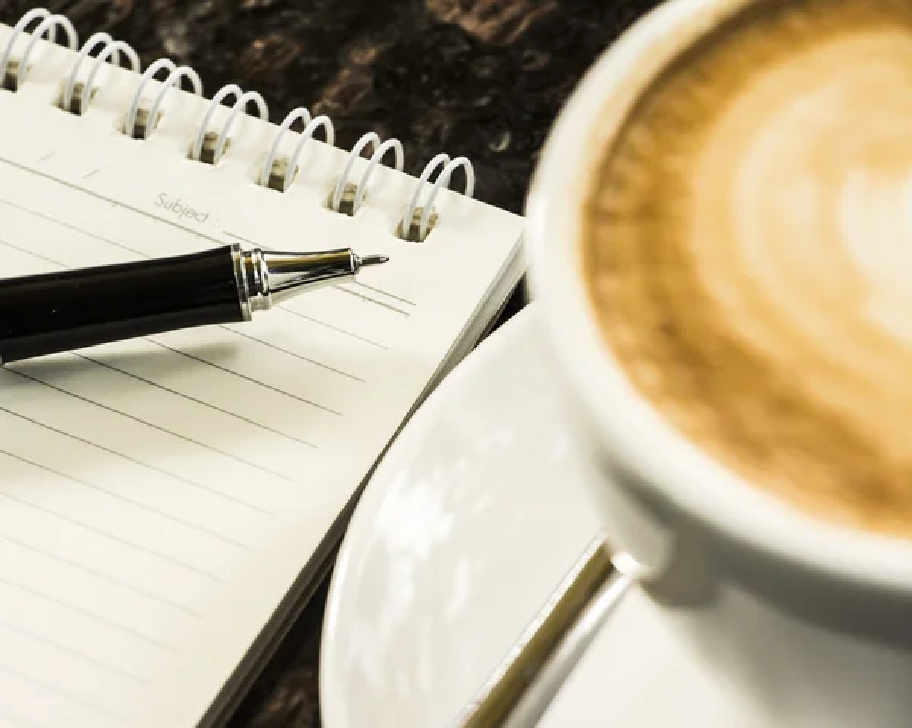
> length the chrome pen band @ (286, 274) please
1.7cm.
> If I drew a straight line from the spiral wire binding @ (289, 166) to the chrome pen band @ (286, 274), how long would it be?
(a) 4.5cm
(b) 2.5cm
b
